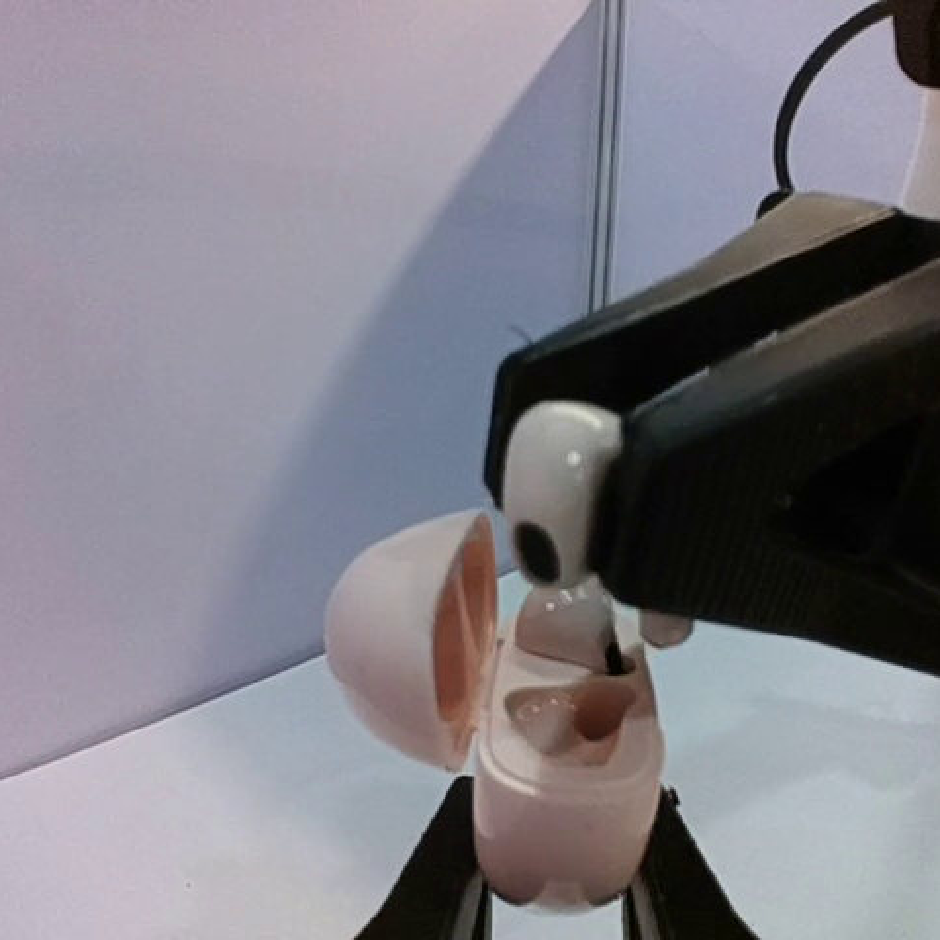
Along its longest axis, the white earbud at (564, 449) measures 16 mm.
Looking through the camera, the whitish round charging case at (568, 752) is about 65 mm away.
